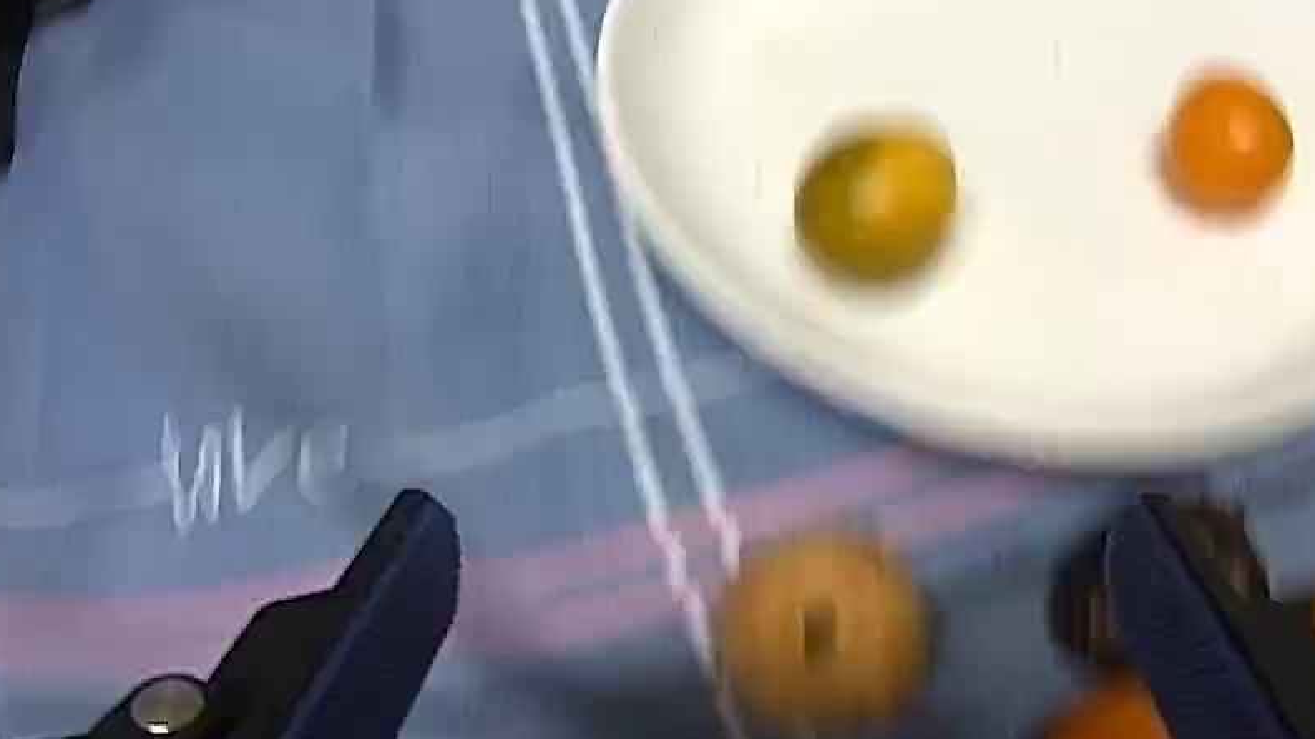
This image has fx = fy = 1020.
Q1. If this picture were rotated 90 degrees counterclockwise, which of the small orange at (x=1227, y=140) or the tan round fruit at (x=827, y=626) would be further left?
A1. the small orange

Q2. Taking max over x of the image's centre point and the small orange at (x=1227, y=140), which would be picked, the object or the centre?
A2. the object

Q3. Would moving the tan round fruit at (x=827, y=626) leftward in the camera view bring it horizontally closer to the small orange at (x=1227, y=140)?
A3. no

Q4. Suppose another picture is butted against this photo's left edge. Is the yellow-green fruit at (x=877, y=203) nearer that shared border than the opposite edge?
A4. no

